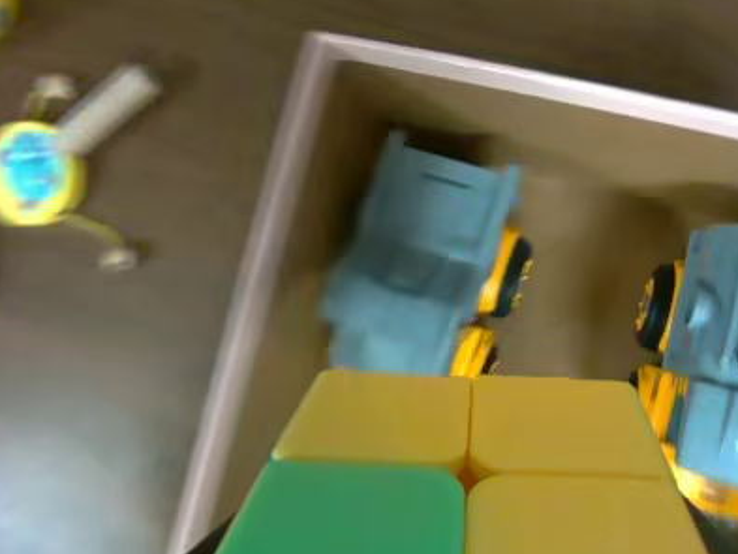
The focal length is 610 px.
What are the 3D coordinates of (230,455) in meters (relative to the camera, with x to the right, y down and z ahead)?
(-0.041, 0.054, 0.188)

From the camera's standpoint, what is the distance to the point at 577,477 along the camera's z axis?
0.072m

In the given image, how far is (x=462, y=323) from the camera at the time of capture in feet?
0.633

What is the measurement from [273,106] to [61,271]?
134 mm

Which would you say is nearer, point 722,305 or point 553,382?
point 553,382

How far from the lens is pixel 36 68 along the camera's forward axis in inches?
13.29

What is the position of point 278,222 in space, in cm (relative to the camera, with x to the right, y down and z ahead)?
(-2.6, -1.6, 18.9)

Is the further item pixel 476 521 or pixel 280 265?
pixel 280 265

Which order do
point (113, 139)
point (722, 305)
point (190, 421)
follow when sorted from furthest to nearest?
point (113, 139) > point (190, 421) > point (722, 305)

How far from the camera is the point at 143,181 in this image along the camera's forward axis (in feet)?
1.030

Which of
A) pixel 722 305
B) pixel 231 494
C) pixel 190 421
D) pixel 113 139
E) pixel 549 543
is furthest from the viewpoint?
pixel 113 139

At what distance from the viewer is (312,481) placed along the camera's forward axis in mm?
75

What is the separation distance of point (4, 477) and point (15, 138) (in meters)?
0.167

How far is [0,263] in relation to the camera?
1.088 feet

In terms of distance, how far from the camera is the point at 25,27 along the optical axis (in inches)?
13.47

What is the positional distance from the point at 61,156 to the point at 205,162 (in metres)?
0.070

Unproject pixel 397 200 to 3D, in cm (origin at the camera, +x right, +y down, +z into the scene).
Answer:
(1.0, -2.6, 20.7)

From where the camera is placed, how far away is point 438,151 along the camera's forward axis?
0.754 feet

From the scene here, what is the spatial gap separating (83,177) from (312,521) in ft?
0.969

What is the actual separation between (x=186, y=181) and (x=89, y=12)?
10.8cm

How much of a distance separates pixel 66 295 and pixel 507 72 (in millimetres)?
250

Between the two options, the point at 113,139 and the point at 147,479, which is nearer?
the point at 147,479

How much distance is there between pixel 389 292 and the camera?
194mm
